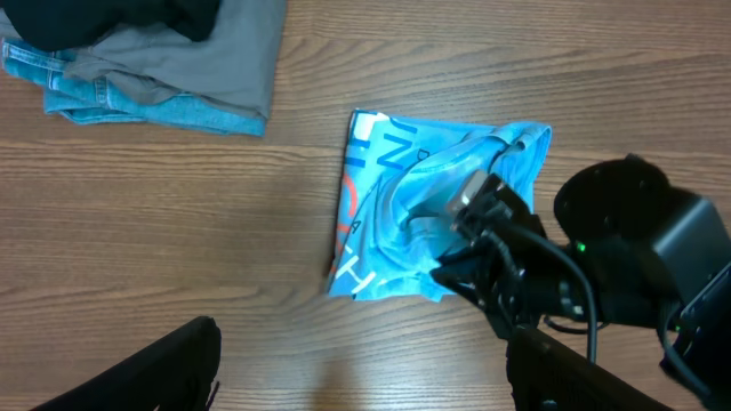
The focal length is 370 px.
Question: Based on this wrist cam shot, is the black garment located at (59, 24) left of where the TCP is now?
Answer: yes

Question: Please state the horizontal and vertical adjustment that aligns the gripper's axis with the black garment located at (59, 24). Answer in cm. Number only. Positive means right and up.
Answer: [-25.0, 7.4]

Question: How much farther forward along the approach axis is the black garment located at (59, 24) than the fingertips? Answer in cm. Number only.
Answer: 26.2

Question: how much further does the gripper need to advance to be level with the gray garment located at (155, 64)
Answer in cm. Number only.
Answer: 29.2

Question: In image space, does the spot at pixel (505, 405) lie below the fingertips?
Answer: yes

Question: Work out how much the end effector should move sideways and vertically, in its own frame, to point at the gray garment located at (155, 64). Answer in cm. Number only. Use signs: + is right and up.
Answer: [-19.5, 4.0]

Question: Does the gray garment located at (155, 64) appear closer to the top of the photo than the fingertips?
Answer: yes

